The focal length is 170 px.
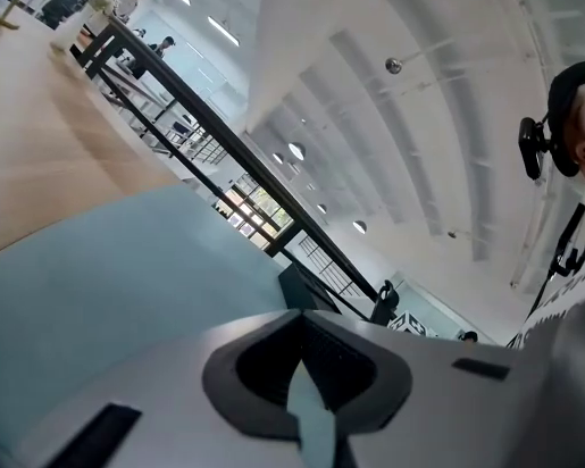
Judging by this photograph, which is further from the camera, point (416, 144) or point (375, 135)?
point (375, 135)

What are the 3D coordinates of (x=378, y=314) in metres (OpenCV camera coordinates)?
(0.575, 0.543, 1.015)

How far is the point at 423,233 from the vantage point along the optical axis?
4653 mm

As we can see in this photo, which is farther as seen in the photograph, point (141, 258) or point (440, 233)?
point (440, 233)

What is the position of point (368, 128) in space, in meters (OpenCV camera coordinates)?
(1.760, -2.465, 3.412)

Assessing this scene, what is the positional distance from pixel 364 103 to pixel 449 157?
2.017 meters

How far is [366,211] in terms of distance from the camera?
649.0 cm

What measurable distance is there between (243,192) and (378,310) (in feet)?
24.370

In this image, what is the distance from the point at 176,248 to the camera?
0.305m

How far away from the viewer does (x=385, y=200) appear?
5044 mm

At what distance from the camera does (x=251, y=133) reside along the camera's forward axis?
636.2 centimetres

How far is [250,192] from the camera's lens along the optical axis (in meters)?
7.589

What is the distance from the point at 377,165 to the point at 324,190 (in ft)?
10.106

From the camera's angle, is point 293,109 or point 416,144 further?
point 293,109

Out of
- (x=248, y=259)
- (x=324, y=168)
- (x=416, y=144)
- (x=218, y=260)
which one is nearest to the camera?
(x=218, y=260)

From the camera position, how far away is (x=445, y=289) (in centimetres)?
376.8

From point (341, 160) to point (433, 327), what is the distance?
6.183 meters

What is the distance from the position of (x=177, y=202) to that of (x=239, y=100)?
5166mm

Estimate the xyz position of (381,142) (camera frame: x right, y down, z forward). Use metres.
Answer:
(2.064, -2.155, 3.445)

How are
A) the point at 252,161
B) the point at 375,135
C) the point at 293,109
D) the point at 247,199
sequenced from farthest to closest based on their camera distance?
the point at 247,199 > the point at 293,109 > the point at 375,135 > the point at 252,161

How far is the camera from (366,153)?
13.613ft

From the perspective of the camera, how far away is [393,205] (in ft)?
16.027

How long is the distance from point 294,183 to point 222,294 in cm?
706.2
